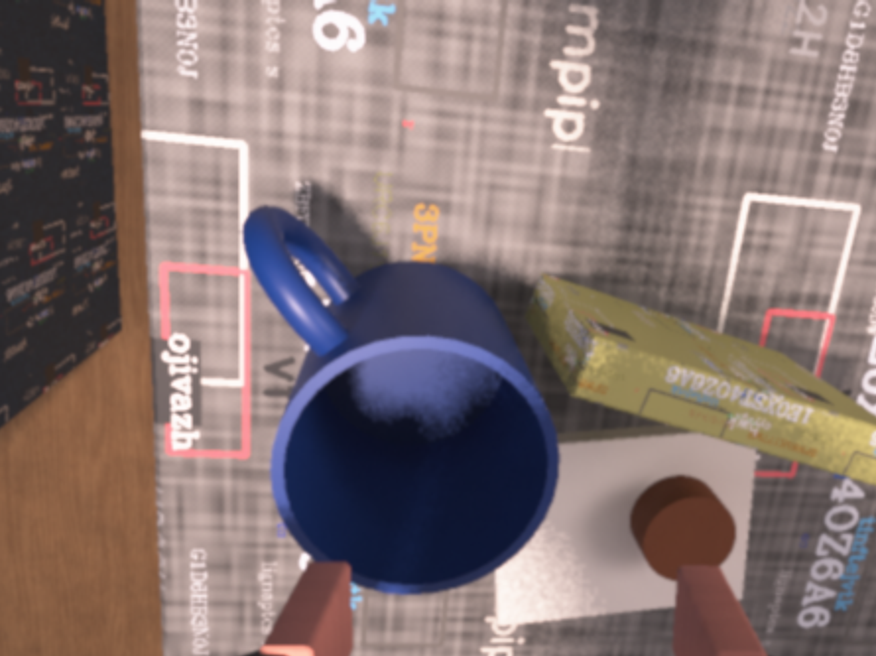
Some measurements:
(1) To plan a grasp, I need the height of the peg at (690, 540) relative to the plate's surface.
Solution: 1.7 cm
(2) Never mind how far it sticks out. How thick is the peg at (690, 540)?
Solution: 3.6 cm
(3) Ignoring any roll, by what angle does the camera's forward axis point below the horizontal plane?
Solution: 73 degrees
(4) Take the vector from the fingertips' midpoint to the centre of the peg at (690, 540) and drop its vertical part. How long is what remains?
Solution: 9.2 cm
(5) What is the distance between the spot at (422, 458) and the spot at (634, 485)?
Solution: 8.3 cm
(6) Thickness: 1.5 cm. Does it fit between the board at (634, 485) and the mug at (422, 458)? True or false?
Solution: false
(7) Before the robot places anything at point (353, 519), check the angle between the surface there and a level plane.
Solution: 90 degrees
